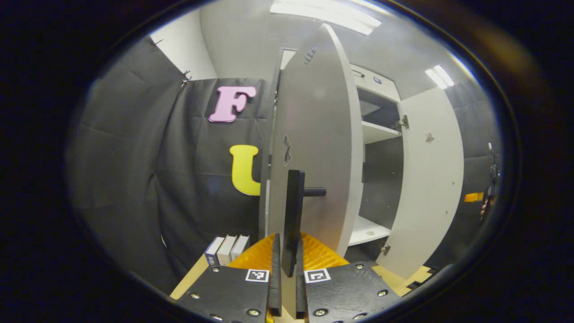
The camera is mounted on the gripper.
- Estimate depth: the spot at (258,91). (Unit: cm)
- 44.1 centimetres
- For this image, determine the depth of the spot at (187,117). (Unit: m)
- 0.394 metres
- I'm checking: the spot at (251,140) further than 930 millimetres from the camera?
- No
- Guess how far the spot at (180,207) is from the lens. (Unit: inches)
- 14.7 inches
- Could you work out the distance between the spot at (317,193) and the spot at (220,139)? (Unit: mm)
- 401 millimetres
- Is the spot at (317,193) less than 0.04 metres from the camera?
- No
